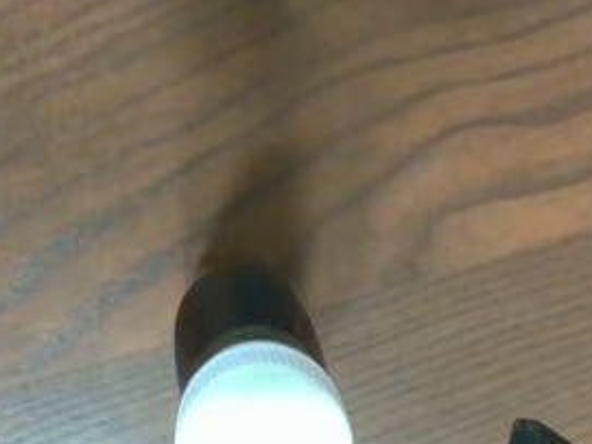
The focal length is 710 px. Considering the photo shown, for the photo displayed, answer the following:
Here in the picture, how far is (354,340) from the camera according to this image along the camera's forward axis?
229 millimetres

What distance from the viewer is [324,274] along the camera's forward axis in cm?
22.7

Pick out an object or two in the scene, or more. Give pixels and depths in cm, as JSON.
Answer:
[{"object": "white cap", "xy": [258, 431], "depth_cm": 12.0}]

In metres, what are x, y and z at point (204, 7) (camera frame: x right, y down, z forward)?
(-0.029, -0.068, 0.223)

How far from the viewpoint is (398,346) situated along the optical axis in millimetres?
230

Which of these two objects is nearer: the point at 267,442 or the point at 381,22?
the point at 267,442

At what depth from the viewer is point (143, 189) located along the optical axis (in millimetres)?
222

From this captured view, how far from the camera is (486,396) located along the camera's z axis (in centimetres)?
23.3

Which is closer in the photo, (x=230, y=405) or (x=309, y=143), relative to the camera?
(x=230, y=405)

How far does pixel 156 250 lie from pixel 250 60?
6.7 cm

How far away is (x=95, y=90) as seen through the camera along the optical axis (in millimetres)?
221

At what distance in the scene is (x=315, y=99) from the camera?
22.6 cm

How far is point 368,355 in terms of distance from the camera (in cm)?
22.9

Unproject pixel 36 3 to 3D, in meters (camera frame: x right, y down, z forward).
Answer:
(-0.083, -0.069, 0.219)

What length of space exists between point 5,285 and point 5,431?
0.047 meters

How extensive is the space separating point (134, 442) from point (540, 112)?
6.60 inches

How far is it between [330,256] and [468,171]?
52 mm
